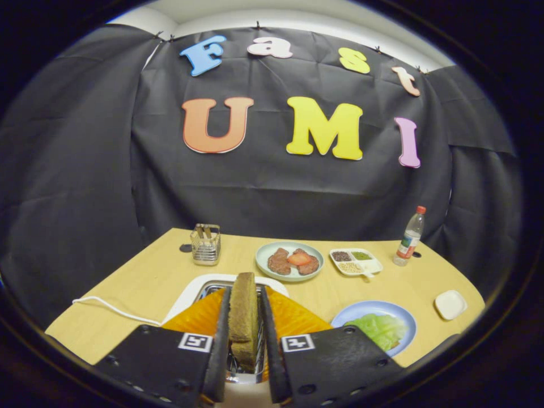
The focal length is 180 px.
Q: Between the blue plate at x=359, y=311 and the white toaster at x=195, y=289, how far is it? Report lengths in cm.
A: The 3D distance between the white toaster at x=195, y=289 and the blue plate at x=359, y=311 comes to 33.9cm.
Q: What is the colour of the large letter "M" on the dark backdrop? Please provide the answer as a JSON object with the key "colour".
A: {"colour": "yellow"}
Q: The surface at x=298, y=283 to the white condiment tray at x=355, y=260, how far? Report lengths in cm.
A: The white condiment tray at x=355, y=260 lies at a distance from the surface at x=298, y=283 of about 23.0cm.
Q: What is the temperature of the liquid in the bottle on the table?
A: The temperature of the bottle's contents cannot be determined from the photograph.
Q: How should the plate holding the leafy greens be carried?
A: Keep it level and grip the rim.
